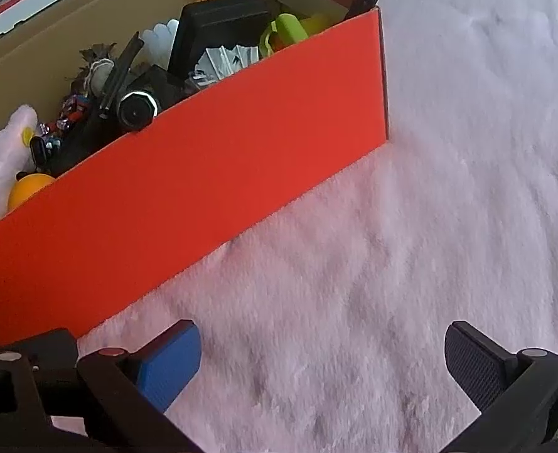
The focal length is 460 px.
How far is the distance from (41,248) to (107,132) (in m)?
0.080

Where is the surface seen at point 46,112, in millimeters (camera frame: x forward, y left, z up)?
(425, 238, 113)

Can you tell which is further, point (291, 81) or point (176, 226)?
point (176, 226)

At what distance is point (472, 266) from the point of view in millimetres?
278

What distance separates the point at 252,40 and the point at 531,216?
0.235 m

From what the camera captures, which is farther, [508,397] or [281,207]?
[281,207]

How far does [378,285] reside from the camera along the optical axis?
286mm

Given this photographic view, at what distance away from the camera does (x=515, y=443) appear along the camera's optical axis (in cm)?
5.8

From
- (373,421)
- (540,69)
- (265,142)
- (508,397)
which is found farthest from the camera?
(540,69)

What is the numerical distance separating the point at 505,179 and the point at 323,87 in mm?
149

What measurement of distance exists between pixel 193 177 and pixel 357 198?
11.9 cm

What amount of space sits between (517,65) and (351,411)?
34.5 cm

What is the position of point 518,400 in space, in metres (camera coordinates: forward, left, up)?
(0.069, -0.041, -0.031)

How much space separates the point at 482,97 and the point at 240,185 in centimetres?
22.5

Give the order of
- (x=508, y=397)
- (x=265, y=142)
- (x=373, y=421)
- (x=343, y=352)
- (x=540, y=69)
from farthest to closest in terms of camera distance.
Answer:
(x=540, y=69) → (x=265, y=142) → (x=343, y=352) → (x=373, y=421) → (x=508, y=397)

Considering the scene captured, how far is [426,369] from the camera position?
247 mm

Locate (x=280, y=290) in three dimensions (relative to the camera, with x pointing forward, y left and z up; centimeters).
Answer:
(30.0, -0.1, -4.1)

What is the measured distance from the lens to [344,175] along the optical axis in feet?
1.132

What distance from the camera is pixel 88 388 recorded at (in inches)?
3.13

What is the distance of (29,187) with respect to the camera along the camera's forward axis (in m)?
0.251

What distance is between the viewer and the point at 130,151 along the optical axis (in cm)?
24.7

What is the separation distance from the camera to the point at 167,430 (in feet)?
0.220

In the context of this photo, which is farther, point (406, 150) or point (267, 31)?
point (406, 150)
